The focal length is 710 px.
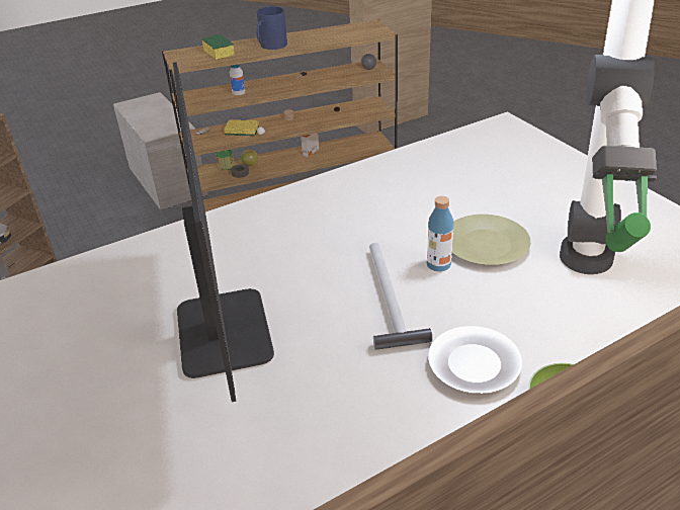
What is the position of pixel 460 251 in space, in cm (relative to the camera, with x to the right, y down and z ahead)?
(26.7, -0.8, 155.4)

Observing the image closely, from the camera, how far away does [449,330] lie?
1348mm

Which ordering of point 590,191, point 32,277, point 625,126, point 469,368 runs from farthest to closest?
point 32,277, point 590,191, point 469,368, point 625,126

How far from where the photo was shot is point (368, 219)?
66.54 inches

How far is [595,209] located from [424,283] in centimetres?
38.0

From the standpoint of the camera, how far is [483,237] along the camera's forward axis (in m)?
1.605

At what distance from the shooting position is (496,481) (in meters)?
0.549

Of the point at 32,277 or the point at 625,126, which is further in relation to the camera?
the point at 32,277

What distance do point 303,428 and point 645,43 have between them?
34.40 inches

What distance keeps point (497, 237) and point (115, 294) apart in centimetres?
84.2

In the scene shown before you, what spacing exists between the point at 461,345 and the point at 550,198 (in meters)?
0.579

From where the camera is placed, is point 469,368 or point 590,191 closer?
point 469,368

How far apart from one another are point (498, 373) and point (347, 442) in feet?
1.002

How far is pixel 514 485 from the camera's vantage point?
571mm

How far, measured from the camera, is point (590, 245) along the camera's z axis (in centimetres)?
146.8

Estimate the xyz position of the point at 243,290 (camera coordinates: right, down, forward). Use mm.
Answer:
(-200, 75, 1481)

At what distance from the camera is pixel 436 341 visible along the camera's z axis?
1.327m

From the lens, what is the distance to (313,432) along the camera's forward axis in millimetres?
1192

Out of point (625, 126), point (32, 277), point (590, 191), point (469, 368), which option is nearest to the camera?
point (625, 126)

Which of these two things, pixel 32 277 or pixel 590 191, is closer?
pixel 590 191

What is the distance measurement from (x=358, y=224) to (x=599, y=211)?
1.791 feet

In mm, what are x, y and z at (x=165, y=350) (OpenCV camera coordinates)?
(-332, 182, 1366)

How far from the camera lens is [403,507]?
0.491 m
